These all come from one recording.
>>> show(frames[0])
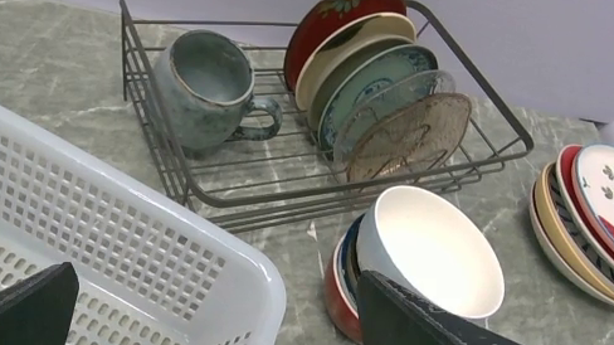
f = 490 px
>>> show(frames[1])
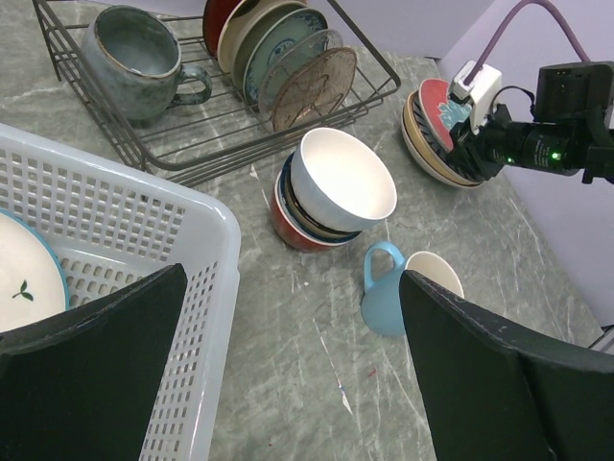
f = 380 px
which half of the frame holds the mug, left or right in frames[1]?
Left
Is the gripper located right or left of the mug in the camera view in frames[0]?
Right
